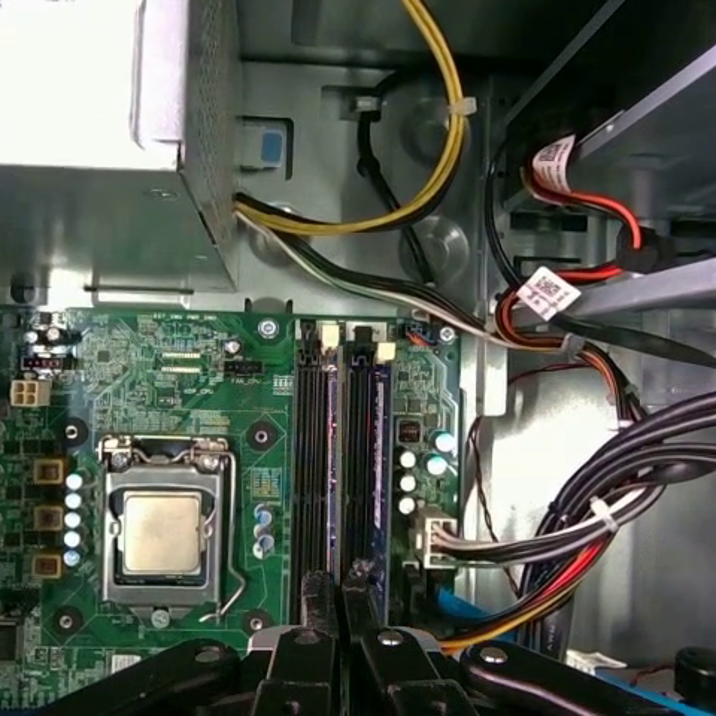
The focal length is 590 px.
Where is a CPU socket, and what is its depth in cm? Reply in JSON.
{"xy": [164, 484], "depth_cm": 23.0}
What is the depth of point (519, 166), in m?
0.212
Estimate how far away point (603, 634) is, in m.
0.261
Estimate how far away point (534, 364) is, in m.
0.257
